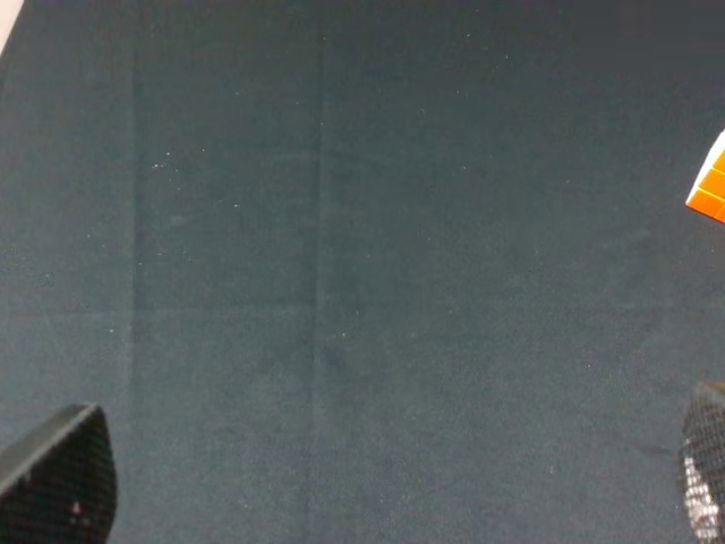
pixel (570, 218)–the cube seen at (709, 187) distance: 3.4 in
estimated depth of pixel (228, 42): 19.9 in
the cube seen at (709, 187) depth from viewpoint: 16.9 in
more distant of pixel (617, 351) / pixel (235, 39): pixel (235, 39)
